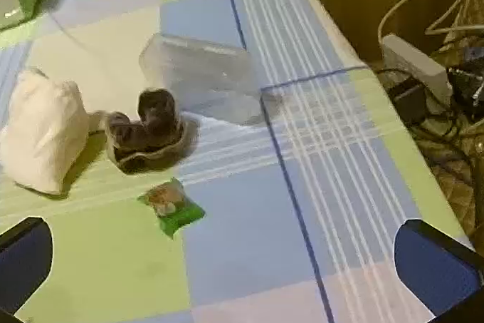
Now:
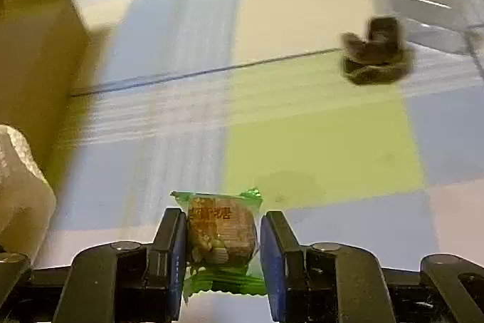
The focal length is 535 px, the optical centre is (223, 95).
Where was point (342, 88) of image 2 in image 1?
[111, 178]
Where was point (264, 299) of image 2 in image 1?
out of view
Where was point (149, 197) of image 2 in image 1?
out of view
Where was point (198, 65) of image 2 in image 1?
out of view
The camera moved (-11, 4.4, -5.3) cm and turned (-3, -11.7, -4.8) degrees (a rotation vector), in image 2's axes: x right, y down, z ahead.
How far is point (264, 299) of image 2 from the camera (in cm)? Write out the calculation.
Same point in image 1: out of view, so can't triangulate
Estimated depth ≈ 32.3 cm
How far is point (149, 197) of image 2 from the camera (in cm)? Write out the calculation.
Same point in image 1: out of view, so can't triangulate
Estimated depth ≈ 41.7 cm
